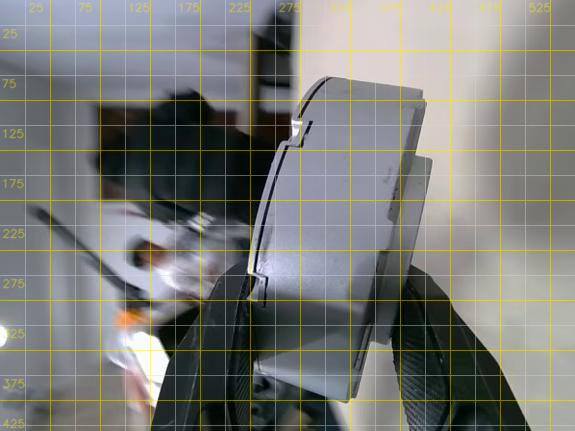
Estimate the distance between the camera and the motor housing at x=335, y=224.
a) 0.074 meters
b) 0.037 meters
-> a
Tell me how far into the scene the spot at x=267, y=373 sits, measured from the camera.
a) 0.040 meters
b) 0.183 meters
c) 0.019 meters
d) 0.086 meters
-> d
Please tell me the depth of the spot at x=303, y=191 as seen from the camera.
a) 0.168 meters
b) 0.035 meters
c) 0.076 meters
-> c
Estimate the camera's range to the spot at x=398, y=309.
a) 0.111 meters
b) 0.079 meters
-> b
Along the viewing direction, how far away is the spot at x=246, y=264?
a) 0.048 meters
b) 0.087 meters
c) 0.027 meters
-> b
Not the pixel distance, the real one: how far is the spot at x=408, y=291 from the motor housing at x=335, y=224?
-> 0.021 meters.
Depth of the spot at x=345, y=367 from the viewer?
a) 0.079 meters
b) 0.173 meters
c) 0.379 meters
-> a
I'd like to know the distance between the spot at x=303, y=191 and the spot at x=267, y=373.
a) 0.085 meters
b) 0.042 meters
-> b
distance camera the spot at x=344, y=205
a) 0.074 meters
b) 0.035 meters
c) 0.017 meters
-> a
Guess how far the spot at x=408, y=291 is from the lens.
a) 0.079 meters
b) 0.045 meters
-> a
